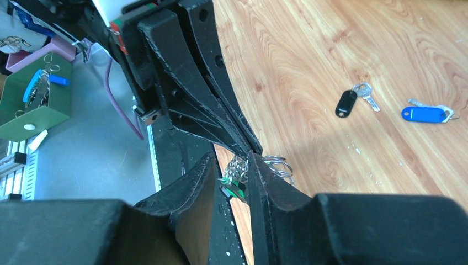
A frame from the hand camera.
Side of the black-tagged key at (350, 96) with respect to the end effector: left or right? Right
Do I correct left or right to get aligned with the silver key at (363, 88)? Right
Should you shift left or right to be lined up with the blue tag at (418, 114)? Right
